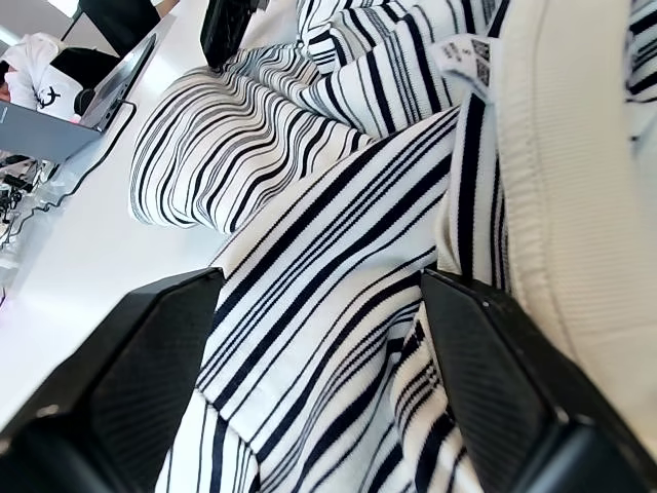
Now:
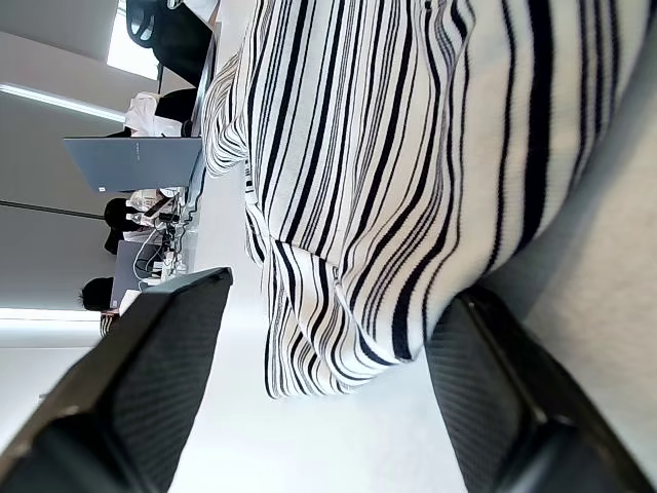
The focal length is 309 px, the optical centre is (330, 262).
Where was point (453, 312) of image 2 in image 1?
on the gripper
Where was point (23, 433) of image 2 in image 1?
on the gripper
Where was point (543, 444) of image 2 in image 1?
on the gripper
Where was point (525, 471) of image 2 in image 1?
on the gripper
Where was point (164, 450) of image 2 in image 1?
on the gripper
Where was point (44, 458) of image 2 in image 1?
on the gripper
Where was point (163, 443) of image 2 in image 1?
on the gripper
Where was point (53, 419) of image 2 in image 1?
on the gripper
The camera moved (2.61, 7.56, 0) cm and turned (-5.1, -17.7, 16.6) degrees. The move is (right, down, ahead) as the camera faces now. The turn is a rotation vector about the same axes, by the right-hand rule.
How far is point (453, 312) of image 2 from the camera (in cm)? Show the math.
In image 1: it moves with the camera, so can't triangulate
Estimated depth ≈ 7.1 cm
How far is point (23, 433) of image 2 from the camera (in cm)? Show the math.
In image 1: it moves with the camera, so can't triangulate
Estimated depth ≈ 4.6 cm
